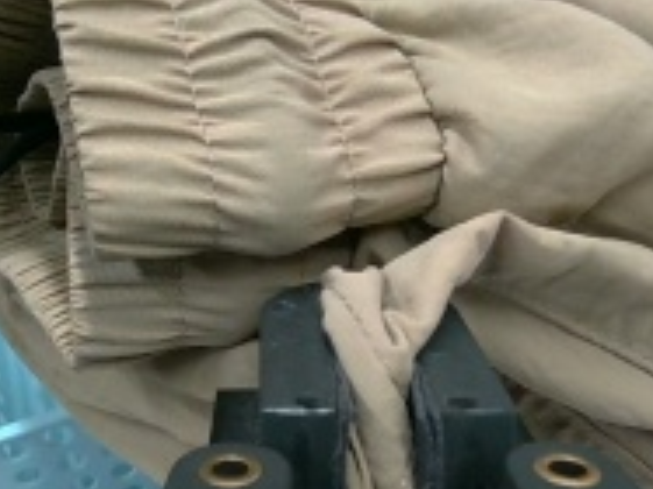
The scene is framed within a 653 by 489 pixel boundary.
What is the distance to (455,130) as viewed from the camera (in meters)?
0.112

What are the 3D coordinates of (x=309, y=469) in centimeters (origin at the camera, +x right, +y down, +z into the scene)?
(-0.2, 2.3, 7.7)

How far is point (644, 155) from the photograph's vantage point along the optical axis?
0.356 ft

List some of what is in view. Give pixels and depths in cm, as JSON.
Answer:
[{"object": "elastic waistband", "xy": [246, 106], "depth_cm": 9.9}]

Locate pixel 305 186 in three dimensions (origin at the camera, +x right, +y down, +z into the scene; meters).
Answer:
(-0.003, -0.007, 0.099)

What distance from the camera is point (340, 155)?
4.11 inches

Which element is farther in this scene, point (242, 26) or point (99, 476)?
point (99, 476)

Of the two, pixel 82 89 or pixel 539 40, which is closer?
pixel 82 89

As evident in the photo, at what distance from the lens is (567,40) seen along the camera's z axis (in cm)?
11.6

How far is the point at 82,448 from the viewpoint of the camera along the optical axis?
0.823ft

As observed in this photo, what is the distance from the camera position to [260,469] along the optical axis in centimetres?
6.8

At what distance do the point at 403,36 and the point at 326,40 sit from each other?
1.3cm

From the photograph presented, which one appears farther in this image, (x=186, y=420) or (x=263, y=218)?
(x=186, y=420)

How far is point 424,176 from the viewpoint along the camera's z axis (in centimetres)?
11.0

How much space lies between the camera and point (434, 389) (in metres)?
0.080

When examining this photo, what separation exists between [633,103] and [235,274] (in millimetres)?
59

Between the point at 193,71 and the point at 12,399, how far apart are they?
11.06 inches

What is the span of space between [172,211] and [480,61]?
5.4 cm
